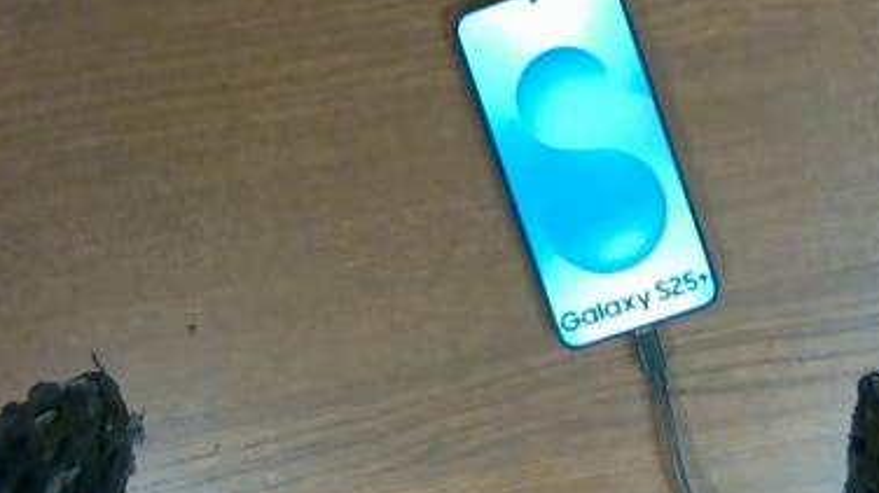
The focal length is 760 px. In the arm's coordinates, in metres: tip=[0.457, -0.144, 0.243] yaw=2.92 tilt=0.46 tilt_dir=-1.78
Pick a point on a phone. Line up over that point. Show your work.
Phone: at (552, 57)
Where the gripper would land: (504, 228)
Error right in the picture ≈ 0.020 m
Error up in the picture ≈ 0.077 m
Picture right, in the arm's axes = (cos(yaw), sin(yaw)) = (cos(2.92), sin(2.92)) = (-0.976, 0.220)
Picture up, in the arm's axes = (-sin(yaw), cos(yaw)) = (-0.220, -0.976)
Move = error right × picture right + error up × picture up = 0.020 × (-0.976, 0.220) + 0.077 × (-0.220, -0.976) = (-0.036, -0.071) m
Target = tip + move = (0.457, -0.144) + (-0.036, -0.071) = (0.421, -0.215) m
Distance to move = √((-0.036)² + (-0.071)²) = 0.080 m
Lined up before moving (within 0.02 m)? 0.080 ≥ 0.02, so no
